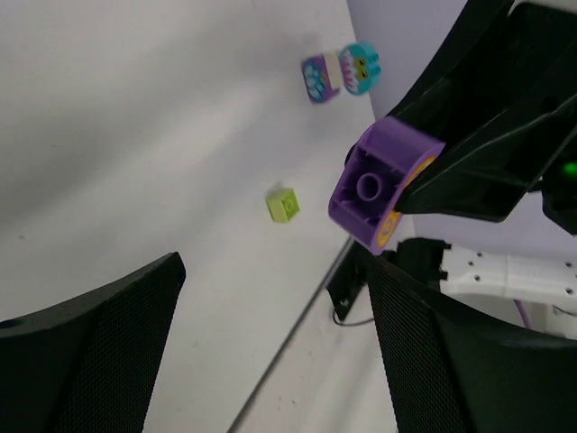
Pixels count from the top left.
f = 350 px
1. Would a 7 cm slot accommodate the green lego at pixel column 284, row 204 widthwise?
Yes.
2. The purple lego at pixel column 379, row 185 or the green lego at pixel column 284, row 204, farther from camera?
The green lego.
